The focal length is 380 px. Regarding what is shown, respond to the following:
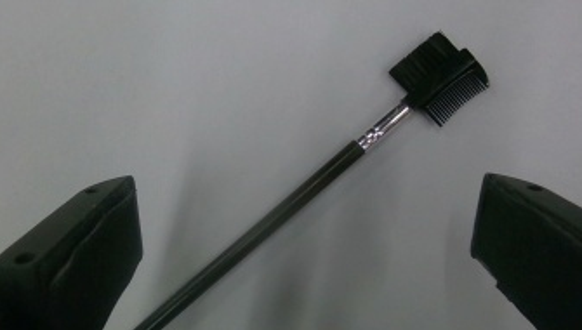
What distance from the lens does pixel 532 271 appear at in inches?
3.05

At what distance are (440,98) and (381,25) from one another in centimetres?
3.3

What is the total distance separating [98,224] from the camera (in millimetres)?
72

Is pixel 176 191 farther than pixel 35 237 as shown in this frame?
Yes

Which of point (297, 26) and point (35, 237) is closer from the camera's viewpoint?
point (35, 237)

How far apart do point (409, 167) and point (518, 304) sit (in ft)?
0.18

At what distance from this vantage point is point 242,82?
0.13 metres

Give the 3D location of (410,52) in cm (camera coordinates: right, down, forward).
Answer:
(4.0, -3.8, 13.0)

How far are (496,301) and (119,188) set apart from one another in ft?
0.40

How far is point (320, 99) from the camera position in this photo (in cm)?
13.0

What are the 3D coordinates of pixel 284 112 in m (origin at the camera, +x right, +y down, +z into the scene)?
(-0.003, -0.018, 0.129)

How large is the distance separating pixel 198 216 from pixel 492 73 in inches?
4.41

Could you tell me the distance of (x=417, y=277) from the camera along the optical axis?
12.6 cm

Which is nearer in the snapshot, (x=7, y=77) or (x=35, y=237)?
(x=35, y=237)

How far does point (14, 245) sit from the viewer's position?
60mm

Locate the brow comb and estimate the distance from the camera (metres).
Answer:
(310, 193), 0.125 metres

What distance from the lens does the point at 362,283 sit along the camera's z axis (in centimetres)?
12.4

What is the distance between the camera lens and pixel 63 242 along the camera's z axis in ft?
0.20
